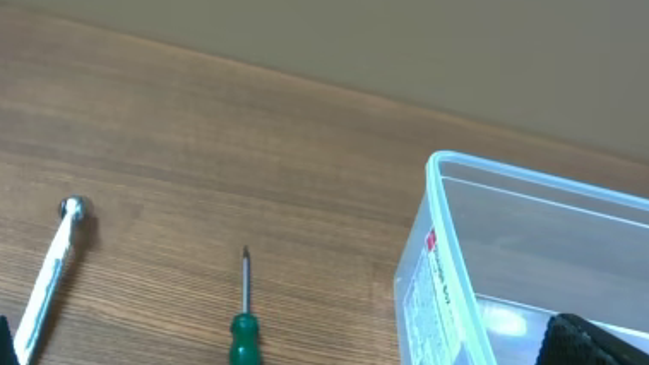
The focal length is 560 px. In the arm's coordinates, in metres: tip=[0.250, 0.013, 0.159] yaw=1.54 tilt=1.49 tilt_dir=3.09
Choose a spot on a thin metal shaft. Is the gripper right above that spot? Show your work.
Thin metal shaft: pixel (244, 247)
Going straight down, the gripper lands: below the image
Offset right in the image ≈ 0.014 m
Offset up in the image ≈ 0.214 m
Image right, in the arm's axes = (cos(yaw), sin(yaw)) = (cos(1.54), sin(1.54)) = (0.031, 1.000)
Image up, in the arm's axes = (-sin(yaw), cos(yaw)) = (-1.000, 0.031)
Move = offset right · image right + offset up · image up = 0.014 · (0.031, 1.000) + 0.214 · (-1.000, 0.031) = (-0.214, 0.021) m
Target = tip + move = (0.250, 0.013) + (-0.214, 0.021) = (0.036, 0.034) m
Length of the move = √((-0.214)² + 0.021²) = 0.215 m
Lined up (within 0.02 m)? 0.215 ≥ 0.02, so no
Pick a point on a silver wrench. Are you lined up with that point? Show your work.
Silver wrench: pixel (72, 208)
Going straight down, the gripper lands: below the image
Offset right in the image ≈ -0.093 m
Offset up in the image ≈ 0.201 m
Image right, in the arm's axes = (cos(yaw), sin(yaw)) = (cos(1.54), sin(1.54)) = (0.031, 1.000)
Image up, in the arm's axes = (-sin(yaw), cos(yaw)) = (-1.000, 0.031)
Move = offset right · image right + offset up · image up = -0.093 · (0.031, 1.000) + 0.201 · (-1.000, 0.031) = (-0.204, -0.087) m
Target = tip + move = (0.250, 0.013) + (-0.204, -0.087) = (0.046, -0.074) m
Length of the move = √((-0.204)² + (-0.087)²) = 0.222 m
Lined up (within 0.02 m)? 0.222 ≥ 0.02, so no
